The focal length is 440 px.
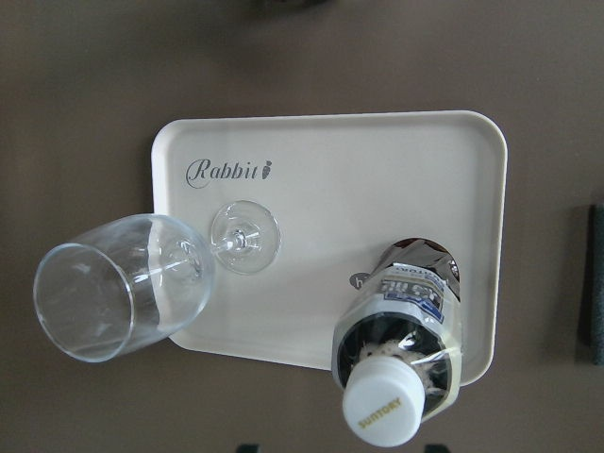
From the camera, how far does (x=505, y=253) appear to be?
13.44 inches

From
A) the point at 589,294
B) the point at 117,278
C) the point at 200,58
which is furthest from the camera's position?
the point at 200,58

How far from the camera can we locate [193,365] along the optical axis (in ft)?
1.455

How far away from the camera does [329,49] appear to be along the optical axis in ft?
1.179

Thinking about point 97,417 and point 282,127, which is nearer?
point 282,127

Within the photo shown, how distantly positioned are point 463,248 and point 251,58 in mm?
241

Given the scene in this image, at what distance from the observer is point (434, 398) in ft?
0.628

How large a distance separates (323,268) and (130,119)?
0.237 m

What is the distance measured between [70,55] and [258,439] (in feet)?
1.400

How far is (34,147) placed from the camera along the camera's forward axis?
0.466 metres

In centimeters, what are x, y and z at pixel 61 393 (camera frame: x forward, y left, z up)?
(50.5, 28.0, -19.5)

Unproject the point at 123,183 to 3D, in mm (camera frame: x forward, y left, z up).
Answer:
(439, 181, 42)

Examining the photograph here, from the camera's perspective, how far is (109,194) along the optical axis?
17.55 inches

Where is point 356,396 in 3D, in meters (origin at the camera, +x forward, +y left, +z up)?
(0.169, -0.021, -0.067)

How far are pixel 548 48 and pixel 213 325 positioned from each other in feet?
1.202

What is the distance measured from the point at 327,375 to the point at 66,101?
0.377 meters

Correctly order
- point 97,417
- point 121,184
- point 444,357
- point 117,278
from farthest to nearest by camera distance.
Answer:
point 97,417 > point 121,184 > point 117,278 > point 444,357

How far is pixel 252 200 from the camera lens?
1.306 ft

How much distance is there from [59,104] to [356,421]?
1.434 ft

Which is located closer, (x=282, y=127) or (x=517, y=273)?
(x=517, y=273)

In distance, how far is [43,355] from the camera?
1.656ft

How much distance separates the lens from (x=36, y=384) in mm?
515

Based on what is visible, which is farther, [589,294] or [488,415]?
[488,415]
